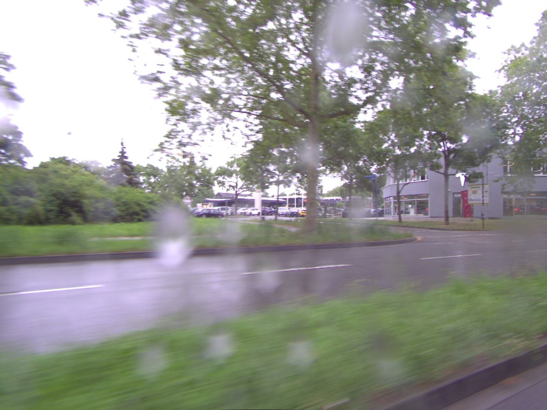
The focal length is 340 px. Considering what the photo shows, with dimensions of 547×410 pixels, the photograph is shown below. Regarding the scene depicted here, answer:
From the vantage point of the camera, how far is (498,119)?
25.9 metres

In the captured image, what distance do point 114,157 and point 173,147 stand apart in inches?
1205

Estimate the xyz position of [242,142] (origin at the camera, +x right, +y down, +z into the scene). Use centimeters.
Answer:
(-190, -369, 2060)

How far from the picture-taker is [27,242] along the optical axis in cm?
813

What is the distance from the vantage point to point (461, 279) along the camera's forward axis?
531 centimetres

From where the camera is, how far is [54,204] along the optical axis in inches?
792

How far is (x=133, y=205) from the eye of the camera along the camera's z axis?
24702mm

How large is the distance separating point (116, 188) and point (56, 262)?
17.2 metres

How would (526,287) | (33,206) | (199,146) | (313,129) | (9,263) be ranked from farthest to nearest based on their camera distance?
(33,206) → (199,146) → (313,129) → (9,263) → (526,287)

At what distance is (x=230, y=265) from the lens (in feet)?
35.0

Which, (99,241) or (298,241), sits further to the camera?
(298,241)

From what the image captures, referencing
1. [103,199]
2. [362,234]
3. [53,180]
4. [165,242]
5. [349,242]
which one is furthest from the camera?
[103,199]

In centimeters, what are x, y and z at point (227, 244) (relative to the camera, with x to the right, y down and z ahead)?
(-141, 119, 1035)

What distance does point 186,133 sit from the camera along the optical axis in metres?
17.2

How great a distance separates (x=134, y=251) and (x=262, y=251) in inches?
165

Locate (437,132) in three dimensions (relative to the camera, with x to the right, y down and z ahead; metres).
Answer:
(13.42, -5.76, 28.22)

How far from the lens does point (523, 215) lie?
3375 cm

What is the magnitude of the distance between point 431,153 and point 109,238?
3489 centimetres

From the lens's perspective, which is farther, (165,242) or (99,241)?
(165,242)

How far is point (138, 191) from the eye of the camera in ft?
84.0

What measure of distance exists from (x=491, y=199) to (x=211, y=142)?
122 ft

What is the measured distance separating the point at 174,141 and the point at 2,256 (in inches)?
429

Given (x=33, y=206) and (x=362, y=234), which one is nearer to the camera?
(x=362, y=234)
